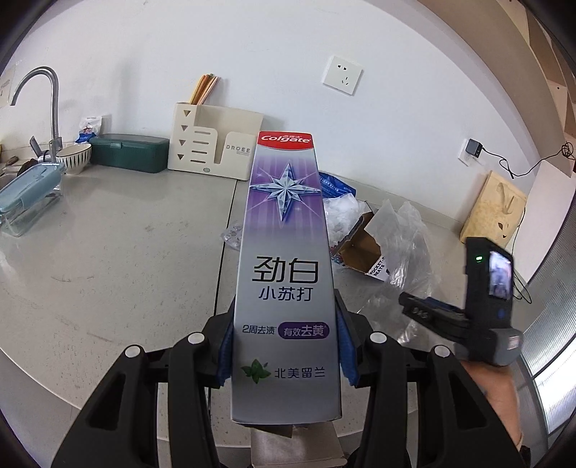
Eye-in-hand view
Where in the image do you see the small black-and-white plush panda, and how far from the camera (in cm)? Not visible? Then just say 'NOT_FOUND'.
NOT_FOUND
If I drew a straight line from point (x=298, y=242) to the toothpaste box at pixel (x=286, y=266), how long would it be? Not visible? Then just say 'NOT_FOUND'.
1.6 centimeters.
